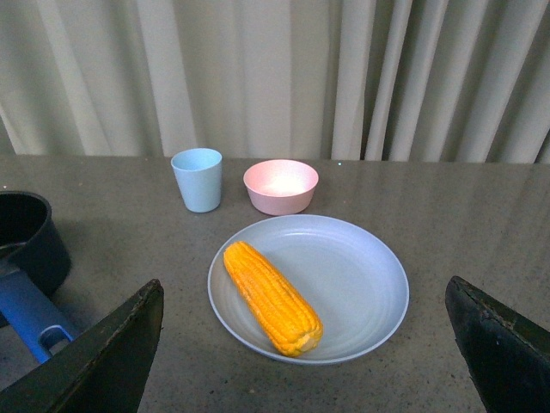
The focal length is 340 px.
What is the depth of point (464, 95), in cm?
64.7
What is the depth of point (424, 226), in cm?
51.4
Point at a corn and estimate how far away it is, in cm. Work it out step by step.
Pixel: (285, 316)
Edge pixels: (251, 311), (290, 284)
Size in the image = sqrt((290 - 251)^2 + (311 - 284)^2) = 47 px
Physical size: about 4.8 cm
Depth = focal length * physical size / size in the image = 340 * 4.8 / 47 = 34.7 cm
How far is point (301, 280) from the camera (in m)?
0.414
